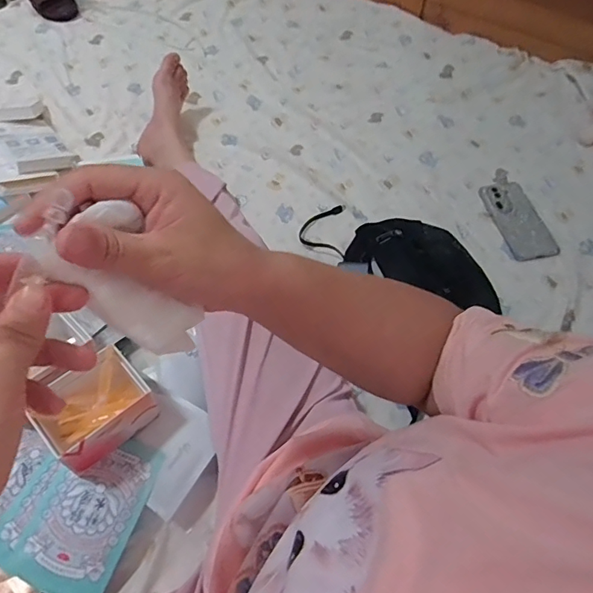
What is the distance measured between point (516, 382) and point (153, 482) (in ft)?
1.49

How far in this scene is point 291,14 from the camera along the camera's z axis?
1245 millimetres

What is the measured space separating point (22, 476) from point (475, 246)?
0.74 meters

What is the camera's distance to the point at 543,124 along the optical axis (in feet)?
3.29

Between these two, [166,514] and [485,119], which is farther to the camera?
[485,119]

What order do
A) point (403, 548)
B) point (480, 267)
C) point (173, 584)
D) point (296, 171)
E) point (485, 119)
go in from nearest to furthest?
point (403, 548)
point (173, 584)
point (480, 267)
point (296, 171)
point (485, 119)

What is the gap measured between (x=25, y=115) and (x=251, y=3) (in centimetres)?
69.0

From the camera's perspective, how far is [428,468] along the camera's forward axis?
0.27 meters

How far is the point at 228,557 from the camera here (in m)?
0.38

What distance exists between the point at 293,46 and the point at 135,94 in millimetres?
401

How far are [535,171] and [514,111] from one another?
7.66 inches

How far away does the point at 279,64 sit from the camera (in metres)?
1.09

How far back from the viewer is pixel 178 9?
4.020ft

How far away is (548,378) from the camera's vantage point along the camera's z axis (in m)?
0.26

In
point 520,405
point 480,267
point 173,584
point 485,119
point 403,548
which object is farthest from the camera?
point 485,119

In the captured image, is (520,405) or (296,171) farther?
(296,171)

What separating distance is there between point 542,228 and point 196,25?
96.2 cm

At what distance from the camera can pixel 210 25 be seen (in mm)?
1188

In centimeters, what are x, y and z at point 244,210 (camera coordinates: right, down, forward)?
(-9.5, -15.7, 85.4)

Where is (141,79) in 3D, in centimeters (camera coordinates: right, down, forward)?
(-34.6, -48.3, 104.7)

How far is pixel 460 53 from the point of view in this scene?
1.12 m

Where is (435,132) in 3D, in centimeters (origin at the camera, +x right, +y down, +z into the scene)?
(28.2, -33.2, 95.2)
